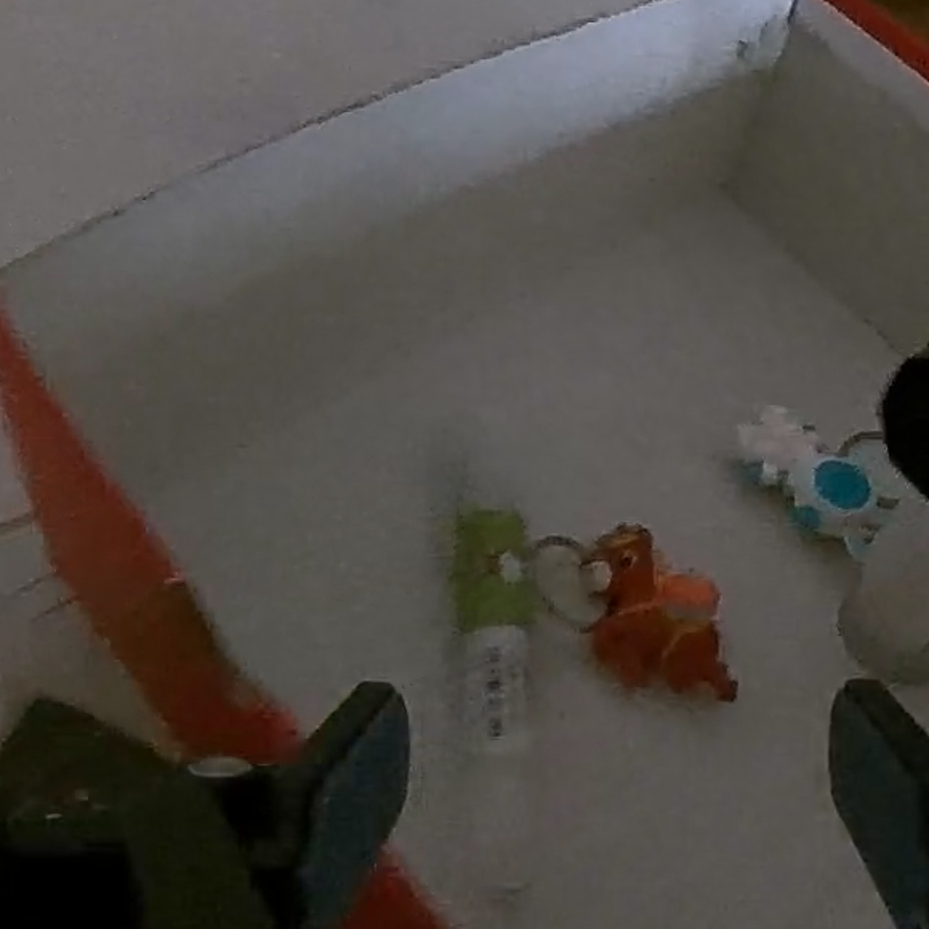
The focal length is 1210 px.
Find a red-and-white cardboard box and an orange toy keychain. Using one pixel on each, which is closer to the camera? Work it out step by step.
Red-and-white cardboard box: pixel (566, 253), depth ≈ 39.9 cm
Orange toy keychain: pixel (654, 630), depth ≈ 32.0 cm
Compare the depths: 32.0 < 39.9
Closer: orange toy keychain
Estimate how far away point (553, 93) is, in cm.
33.7
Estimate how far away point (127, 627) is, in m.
0.26
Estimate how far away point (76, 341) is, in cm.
26.1
